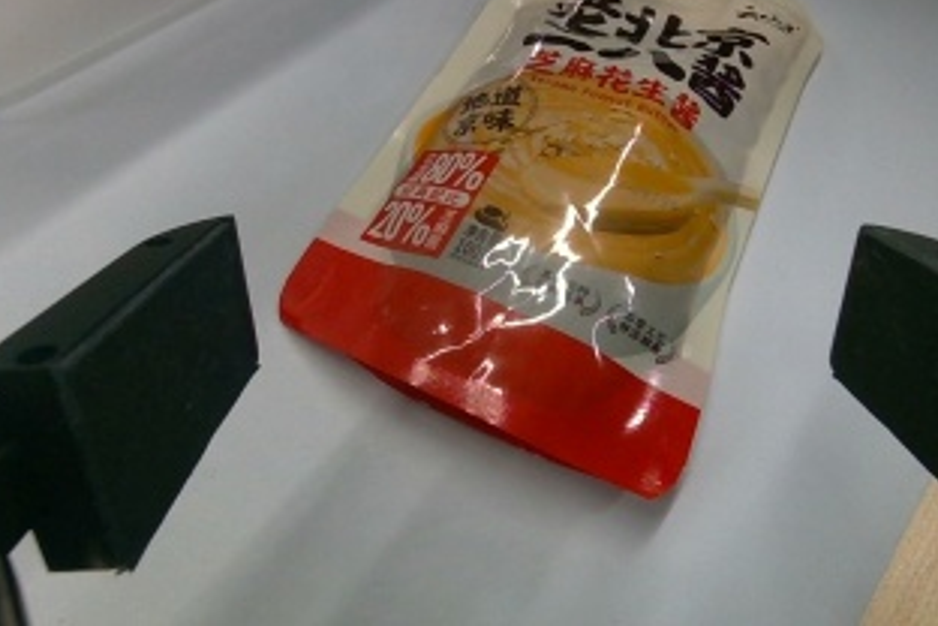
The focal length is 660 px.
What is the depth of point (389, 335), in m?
0.133
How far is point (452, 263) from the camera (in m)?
0.136
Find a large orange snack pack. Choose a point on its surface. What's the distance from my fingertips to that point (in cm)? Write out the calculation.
Where the fingertips would meet: pixel (557, 276), depth ≈ 11.2 cm
Large orange snack pack: pixel (515, 272), depth ≈ 13.4 cm
Ahead = object depth − fingertip depth = 13.4 − 11.2 = 2.2 cm
Right of the fingertips ≈ -0.7 cm
Down from the fingertips ≈ 0.0 cm
Distance = √(ahead² + right² + down²) = √(2.2² + (-0.7)² + 0.0²) = 2.3 cm
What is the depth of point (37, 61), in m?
0.167
